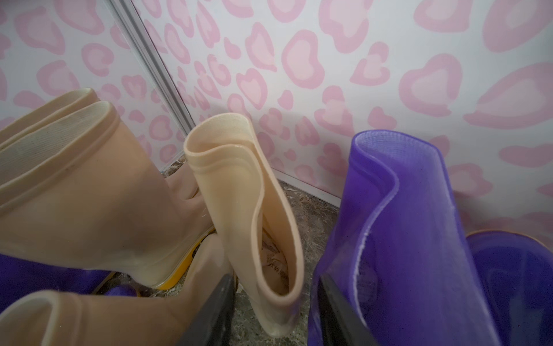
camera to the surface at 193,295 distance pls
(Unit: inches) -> 10.6 inches
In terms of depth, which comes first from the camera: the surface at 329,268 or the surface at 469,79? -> The surface at 329,268
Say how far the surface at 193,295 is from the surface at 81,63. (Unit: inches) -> 18.7 inches
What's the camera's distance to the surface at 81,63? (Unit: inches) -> 15.3 inches
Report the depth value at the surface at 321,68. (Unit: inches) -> 10.6 inches
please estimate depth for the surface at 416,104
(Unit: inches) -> 9.2 inches
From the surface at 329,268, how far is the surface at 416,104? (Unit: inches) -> 8.7 inches
